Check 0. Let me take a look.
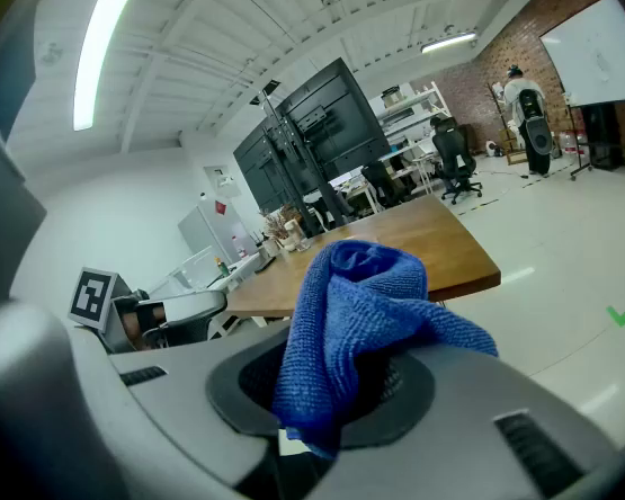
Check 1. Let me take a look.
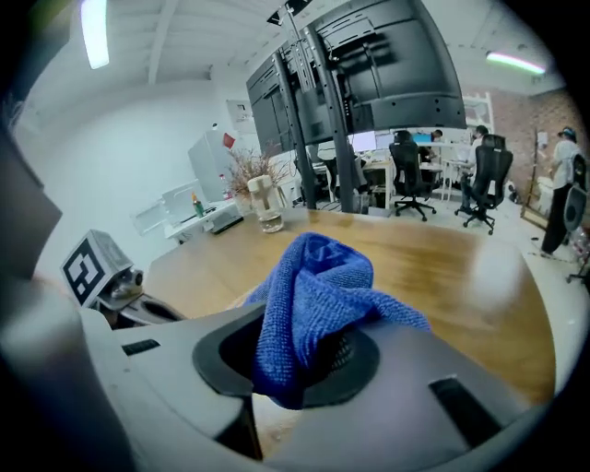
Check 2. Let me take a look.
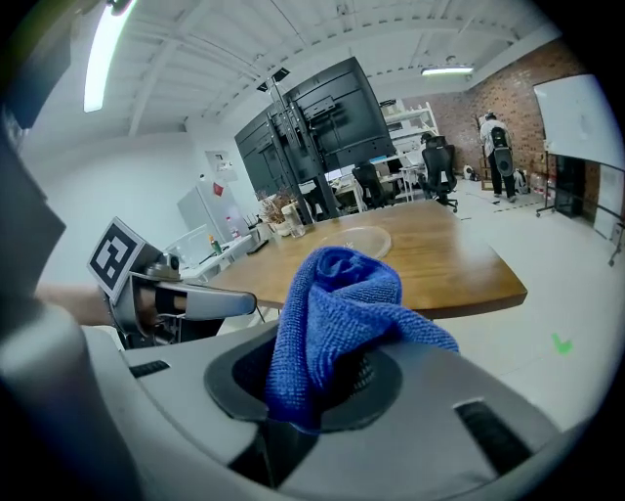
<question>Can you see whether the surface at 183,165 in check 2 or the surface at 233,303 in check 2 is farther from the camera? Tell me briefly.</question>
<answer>the surface at 183,165 in check 2</answer>
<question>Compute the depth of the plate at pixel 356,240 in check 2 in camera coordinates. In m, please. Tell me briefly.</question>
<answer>The camera is 0.5 m from the plate at pixel 356,240 in check 2.</answer>
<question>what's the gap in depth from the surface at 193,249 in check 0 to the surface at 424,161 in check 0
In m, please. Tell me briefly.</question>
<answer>Just about 0.6 m.</answer>
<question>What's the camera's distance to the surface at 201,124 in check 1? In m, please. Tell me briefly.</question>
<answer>Close to 1.4 m.</answer>
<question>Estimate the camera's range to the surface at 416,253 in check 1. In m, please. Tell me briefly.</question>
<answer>0.2 m.</answer>
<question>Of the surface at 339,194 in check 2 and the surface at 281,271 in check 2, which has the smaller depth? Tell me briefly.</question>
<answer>I'd say the surface at 281,271 in check 2.</answer>
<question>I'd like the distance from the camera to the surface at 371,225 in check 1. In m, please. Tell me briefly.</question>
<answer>Approximately 0.3 m.</answer>
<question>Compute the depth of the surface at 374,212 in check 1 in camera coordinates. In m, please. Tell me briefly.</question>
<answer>It's about 0.7 m away.</answer>
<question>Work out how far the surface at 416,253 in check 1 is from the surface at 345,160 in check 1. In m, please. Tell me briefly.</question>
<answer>They're about 0.4 m apart.</answer>
